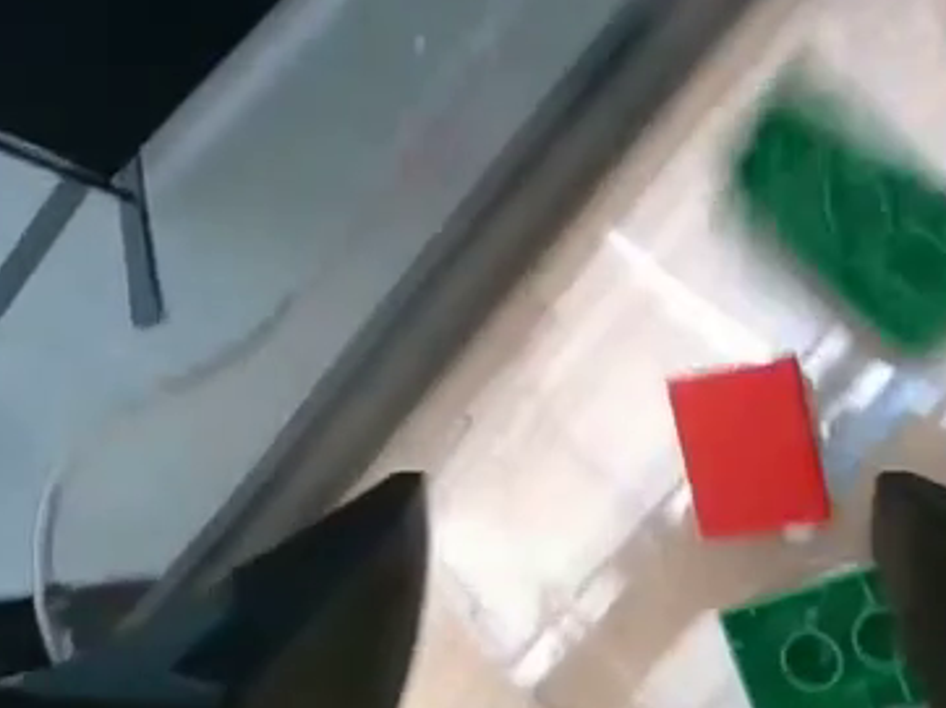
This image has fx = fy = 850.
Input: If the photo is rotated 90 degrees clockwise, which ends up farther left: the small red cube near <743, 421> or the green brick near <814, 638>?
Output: The green brick.
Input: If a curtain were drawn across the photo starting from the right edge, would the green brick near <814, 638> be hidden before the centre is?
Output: Yes.
